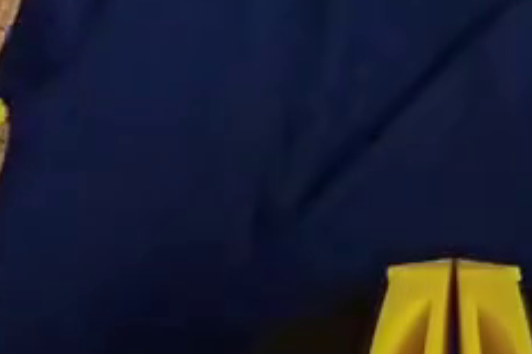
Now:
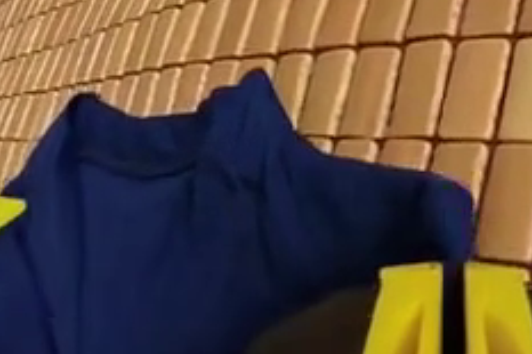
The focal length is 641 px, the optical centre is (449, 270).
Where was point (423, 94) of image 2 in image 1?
out of view
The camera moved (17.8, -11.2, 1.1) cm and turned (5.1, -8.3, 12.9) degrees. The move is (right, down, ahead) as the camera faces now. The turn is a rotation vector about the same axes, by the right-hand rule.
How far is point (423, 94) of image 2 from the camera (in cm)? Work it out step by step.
In image 1: out of view, so can't triangulate
Depth by eye ≈ 23.3 cm
